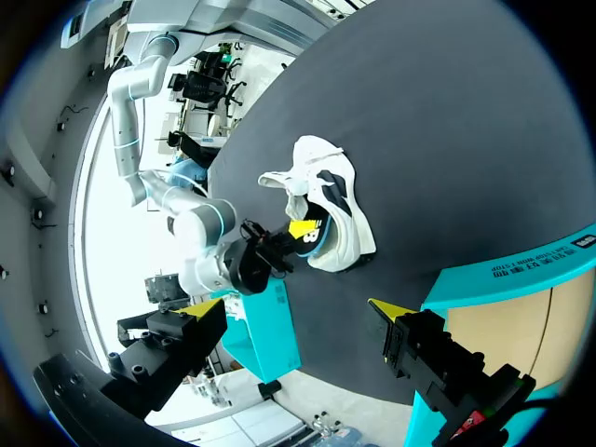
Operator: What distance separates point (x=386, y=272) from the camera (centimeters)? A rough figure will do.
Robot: Roughly 32 cm.
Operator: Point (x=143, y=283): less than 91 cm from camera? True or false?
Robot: False
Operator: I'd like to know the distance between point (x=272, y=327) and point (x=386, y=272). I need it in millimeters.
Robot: ~345 mm
